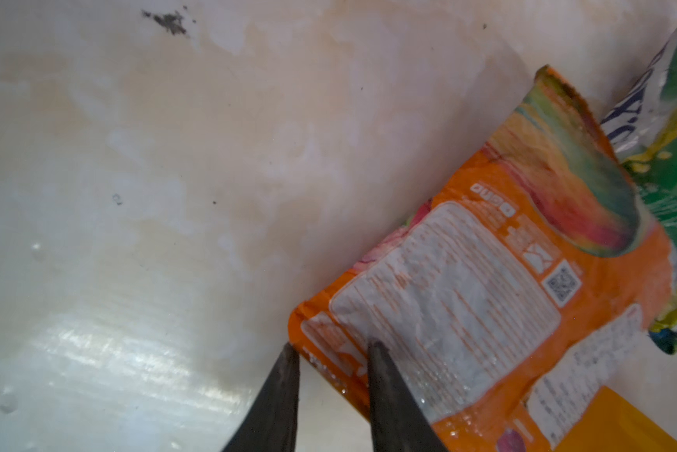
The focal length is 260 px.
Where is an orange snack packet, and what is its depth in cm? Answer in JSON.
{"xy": [510, 294], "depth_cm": 9.2}
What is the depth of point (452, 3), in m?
0.122
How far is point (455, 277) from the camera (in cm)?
9.4
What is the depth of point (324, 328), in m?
0.094
